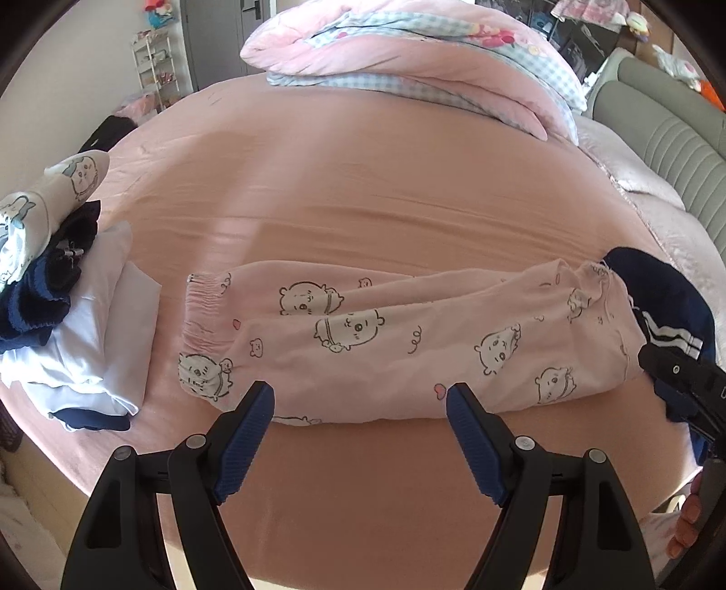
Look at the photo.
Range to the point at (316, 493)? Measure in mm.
Its depth is about 142 millimetres.
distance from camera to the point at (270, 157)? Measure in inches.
It's 13.7 inches away.
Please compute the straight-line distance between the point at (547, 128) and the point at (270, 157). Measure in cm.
It comes to 64.5 centimetres.
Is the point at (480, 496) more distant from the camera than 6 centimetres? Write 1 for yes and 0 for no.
1
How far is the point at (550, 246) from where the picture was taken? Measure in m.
The camera is 0.266 metres from the point at (550, 246).
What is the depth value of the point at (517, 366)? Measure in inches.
Its depth is about 6.3 inches.
